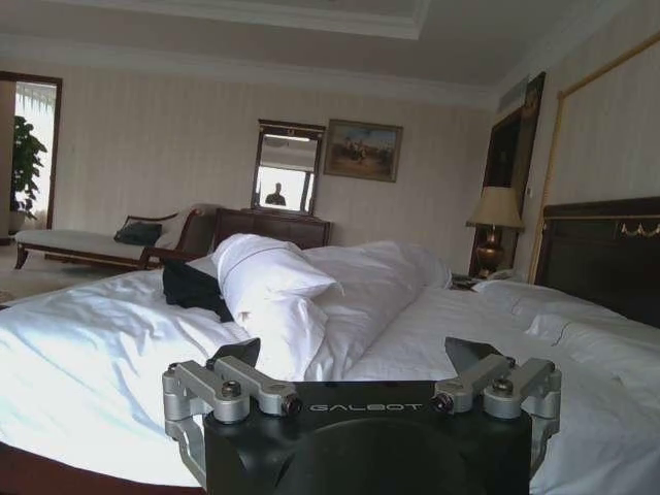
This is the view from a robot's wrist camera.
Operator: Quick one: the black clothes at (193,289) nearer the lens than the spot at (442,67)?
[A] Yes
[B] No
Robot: A
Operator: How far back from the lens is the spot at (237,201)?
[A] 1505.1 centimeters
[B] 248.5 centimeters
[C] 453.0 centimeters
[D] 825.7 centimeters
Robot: C
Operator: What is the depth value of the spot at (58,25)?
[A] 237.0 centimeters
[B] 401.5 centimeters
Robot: B
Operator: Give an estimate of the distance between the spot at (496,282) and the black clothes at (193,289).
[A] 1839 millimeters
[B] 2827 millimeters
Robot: A
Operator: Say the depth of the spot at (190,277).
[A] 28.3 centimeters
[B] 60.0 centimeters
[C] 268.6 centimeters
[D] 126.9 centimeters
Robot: D
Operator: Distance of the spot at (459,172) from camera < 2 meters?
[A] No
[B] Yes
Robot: A
